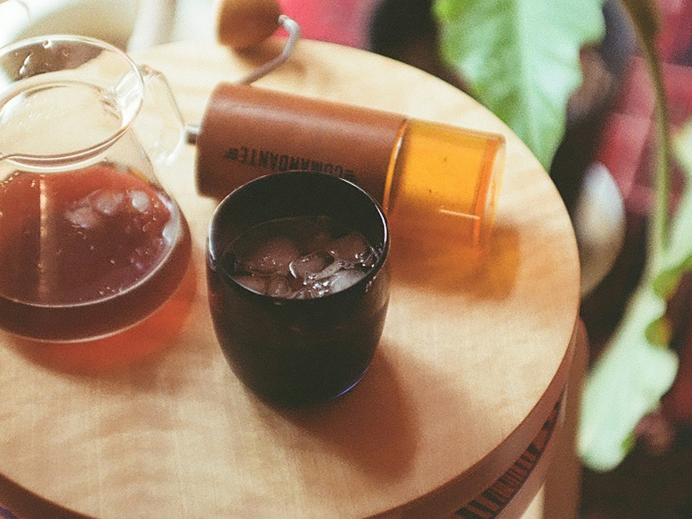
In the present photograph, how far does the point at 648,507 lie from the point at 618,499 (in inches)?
1.3

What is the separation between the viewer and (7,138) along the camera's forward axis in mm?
815

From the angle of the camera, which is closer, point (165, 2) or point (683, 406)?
point (165, 2)

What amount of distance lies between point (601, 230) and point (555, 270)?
71cm

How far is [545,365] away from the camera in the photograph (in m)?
0.77

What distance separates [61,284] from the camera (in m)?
0.74

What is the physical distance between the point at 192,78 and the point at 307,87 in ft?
0.30

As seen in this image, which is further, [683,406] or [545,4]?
[683,406]

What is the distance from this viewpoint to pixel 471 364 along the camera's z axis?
30.4 inches

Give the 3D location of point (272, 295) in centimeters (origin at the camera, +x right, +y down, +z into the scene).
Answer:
(-4, 2, 67)

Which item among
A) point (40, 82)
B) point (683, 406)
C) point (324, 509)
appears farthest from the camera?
point (683, 406)

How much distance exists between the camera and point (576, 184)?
1375mm

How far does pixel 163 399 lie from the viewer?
75 centimetres

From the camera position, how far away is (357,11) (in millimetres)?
1801

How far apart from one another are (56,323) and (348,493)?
207mm

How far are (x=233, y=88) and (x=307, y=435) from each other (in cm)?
26

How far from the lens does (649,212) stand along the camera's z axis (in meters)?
1.59

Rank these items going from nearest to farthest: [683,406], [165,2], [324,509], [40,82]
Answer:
[324,509] < [40,82] < [165,2] < [683,406]

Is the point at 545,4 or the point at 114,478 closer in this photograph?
the point at 114,478

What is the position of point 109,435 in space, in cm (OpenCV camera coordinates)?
(-14, 10, 73)

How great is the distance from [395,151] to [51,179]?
22cm

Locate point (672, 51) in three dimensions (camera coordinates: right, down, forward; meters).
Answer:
(0.48, -0.31, 1.77)

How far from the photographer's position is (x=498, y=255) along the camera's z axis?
2.74ft
